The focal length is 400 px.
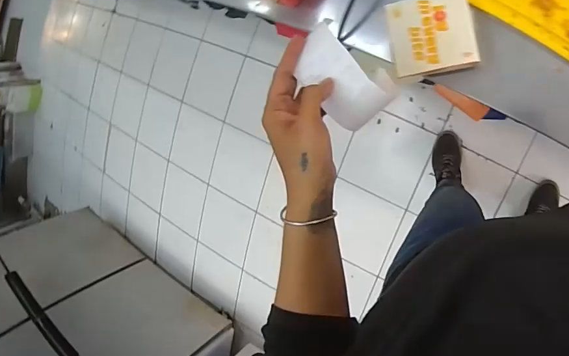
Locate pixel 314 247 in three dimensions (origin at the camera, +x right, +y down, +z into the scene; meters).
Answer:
(0.028, 0.065, 0.376)

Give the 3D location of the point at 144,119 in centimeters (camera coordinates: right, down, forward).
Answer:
(-83.2, -33.9, 218.3)

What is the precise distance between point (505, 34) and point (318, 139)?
32.0 cm

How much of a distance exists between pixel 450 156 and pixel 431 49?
2.905 feet

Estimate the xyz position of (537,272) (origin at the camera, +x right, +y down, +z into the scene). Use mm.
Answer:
(148, 56, 197)

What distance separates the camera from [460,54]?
452mm

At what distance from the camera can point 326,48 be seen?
38.0cm

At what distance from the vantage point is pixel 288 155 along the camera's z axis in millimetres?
361

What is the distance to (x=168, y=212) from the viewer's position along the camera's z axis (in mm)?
2151

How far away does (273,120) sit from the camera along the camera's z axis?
0.374 m

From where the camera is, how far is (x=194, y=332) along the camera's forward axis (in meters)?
1.753

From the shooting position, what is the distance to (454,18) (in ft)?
1.475

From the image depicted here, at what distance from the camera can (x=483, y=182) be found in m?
1.258

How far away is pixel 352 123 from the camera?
39.4 centimetres
